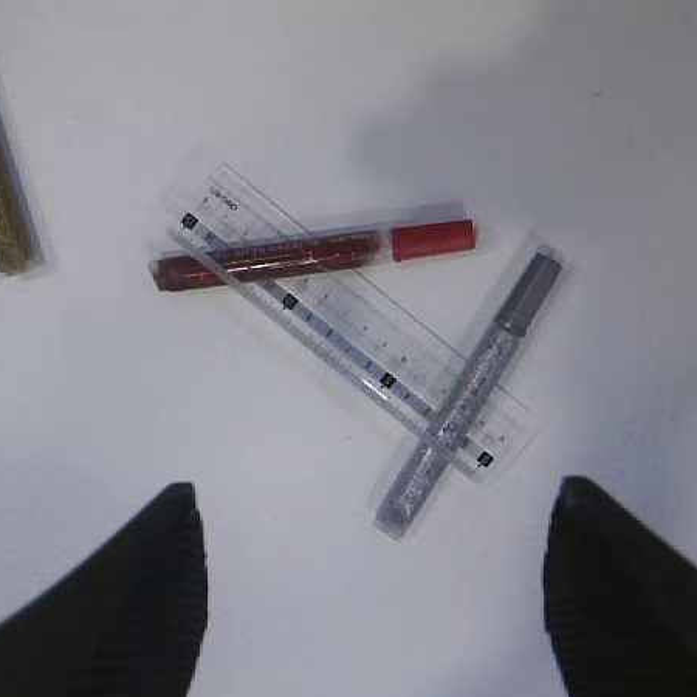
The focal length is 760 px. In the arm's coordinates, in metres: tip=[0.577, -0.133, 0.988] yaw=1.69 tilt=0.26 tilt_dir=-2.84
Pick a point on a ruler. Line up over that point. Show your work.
Ruler: at (374, 344)
Going straight down, the gripper lands at: (386, 328)
Offset right in the image ≈ -0.005 m
Offset up in the image ≈ -0.006 m
Image right, in the arm's axes = (cos(yaw), sin(yaw)) = (cos(1.69), sin(1.69)) = (-0.119, 0.993)
Image up, in the arm's axes = (-sin(yaw), cos(yaw)) = (-0.993, -0.119)
Move = offset right * image right + offset up * image up = -0.005 * (-0.119, 0.993) + (-0.006) * (-0.993, -0.119) = (0.007, -0.004) m
Target = tip + move = (0.577, -0.133) + (0.007, -0.004) = (0.584, -0.137) m
Distance to move = sqrt(0.007^2 + (-0.004)^2) = 0.008 m
Lined up before the move (within 0.02 m)? 0.008 < 0.02, so yes
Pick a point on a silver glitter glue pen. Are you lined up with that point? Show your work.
Silver glitter glue pen: at (415, 480)
Going straight down, the gripper lands at: (386, 328)
Offset right in the image ≈ 0.012 m
Offset up in the image ≈ -0.062 m
Image right, in the arm's axes = (cos(yaw), sin(yaw)) = (cos(1.69), sin(1.69)) = (-0.119, 0.993)
Image up, in the arm's axes = (-sin(yaw), cos(yaw)) = (-0.993, -0.119)
Move = offset right * image right + offset up * image up = 0.012 * (-0.119, 0.993) + (-0.062) * (-0.993, -0.119) = (0.060, 0.019) m
Target = tip + move = (0.577, -0.133) + (0.060, 0.019) = (0.637, -0.114) m
Distance to move = sqrt(0.060^2 + 0.019^2) = 0.063 m
Lined up (within 0.02 m)? 0.063 >= 0.02, so no
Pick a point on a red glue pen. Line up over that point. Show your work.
Red glue pen: at (353, 248)
Going straight down, the gripper lands at: (386, 328)
Offset right in the image ≈ -0.012 m
Offset up in the image ≈ 0.032 m
Image right, in the arm's axes = (cos(yaw), sin(yaw)) = (cos(1.69), sin(1.69)) = (-0.119, 0.993)
Image up, in the arm's axes = (-sin(yaw), cos(yaw)) = (-0.993, -0.119)
Move = offset right * image right + offset up * image up = -0.012 * (-0.119, 0.993) + 0.032 * (-0.993, -0.119) = (-0.030, -0.016) m
Target = tip + move = (0.577, -0.133) + (-0.030, -0.016) = (0.547, -0.149) m
Distance to move = sqrt((-0.030)^2 + (-0.016)^2) = 0.034 m
Lined up before the move (within 0.02 m)? 0.034 >= 0.02, so no
